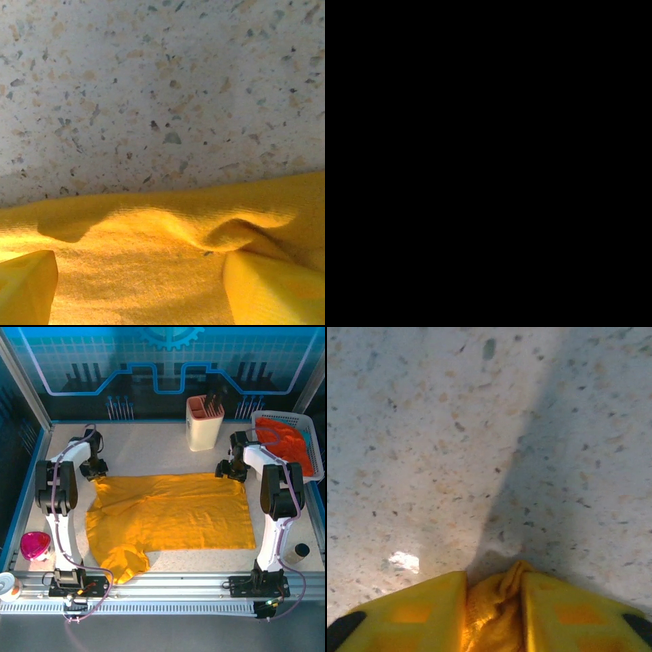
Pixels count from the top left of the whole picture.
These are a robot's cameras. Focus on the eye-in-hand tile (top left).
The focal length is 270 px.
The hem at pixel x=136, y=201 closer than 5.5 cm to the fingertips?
Yes.
